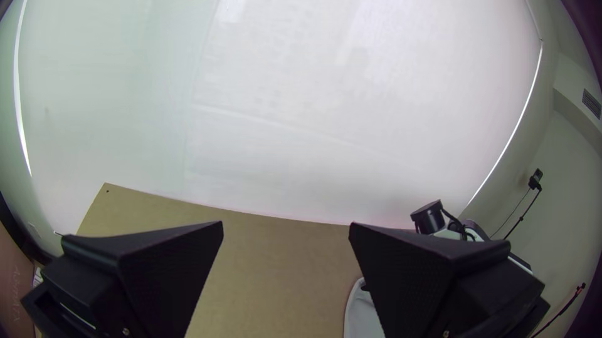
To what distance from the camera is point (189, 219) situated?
43.7 centimetres

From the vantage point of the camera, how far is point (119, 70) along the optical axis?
0.28 metres

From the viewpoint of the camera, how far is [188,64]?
0.32 metres

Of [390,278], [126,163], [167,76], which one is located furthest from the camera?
[126,163]

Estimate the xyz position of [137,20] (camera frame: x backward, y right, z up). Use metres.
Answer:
(-0.241, -0.268, 0.271)

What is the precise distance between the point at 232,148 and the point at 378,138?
33.7 cm

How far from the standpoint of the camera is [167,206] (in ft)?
1.45

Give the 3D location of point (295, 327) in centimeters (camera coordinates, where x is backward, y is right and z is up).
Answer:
(-32.0, 1.5, -28.6)

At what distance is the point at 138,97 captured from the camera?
329 mm

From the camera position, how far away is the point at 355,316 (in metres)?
0.37

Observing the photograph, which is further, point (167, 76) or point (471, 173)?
point (471, 173)

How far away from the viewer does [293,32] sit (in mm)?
322

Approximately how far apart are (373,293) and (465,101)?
0.68 m

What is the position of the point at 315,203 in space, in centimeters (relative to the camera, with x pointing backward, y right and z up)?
(-57.2, 7.6, -8.6)

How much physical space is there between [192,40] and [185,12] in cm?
5.7

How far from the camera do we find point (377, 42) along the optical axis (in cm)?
34.8

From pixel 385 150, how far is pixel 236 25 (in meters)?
0.44

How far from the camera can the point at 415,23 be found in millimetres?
322

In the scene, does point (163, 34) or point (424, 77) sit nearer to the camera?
point (163, 34)

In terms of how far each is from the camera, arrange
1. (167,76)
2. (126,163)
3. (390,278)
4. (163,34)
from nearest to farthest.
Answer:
(390,278) < (163,34) < (167,76) < (126,163)

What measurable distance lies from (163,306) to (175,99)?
39.0 centimetres

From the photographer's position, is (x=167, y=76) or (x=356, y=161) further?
(x=356, y=161)

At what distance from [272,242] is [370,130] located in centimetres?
34.4
